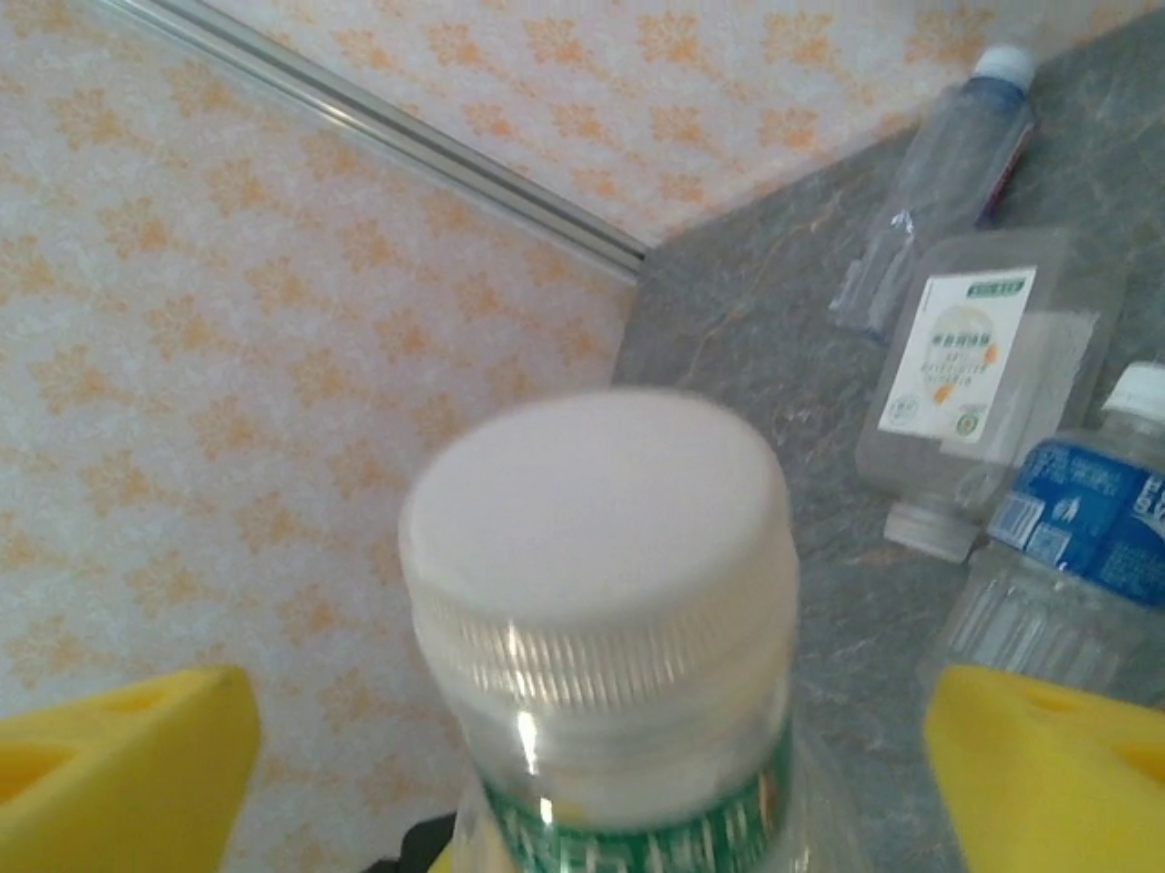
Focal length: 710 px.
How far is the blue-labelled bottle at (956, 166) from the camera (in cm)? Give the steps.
Physical size ≈ 17.9 cm
Edge pixels: (870, 335), (1018, 47)
Size in pixels = sqrt((1018 - 870)^2 + (335 - 47)^2) = 324 px
Distance from the camera = focal length * physical size / size in pixels = 710 * 17.9 / 324 = 39.2 cm
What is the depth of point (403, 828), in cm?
68.8
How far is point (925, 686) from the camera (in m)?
0.357
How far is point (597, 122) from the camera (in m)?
0.637
